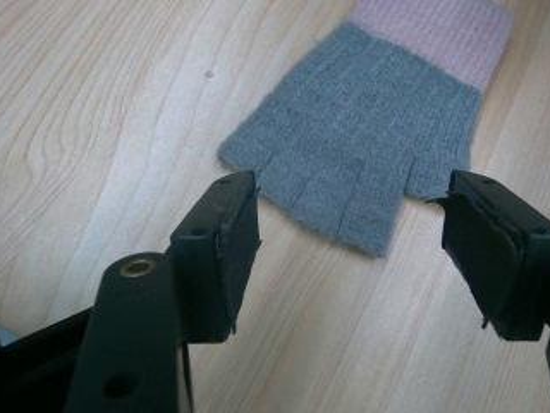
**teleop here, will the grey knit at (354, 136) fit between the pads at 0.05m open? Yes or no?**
no

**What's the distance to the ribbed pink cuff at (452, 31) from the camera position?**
0.216m

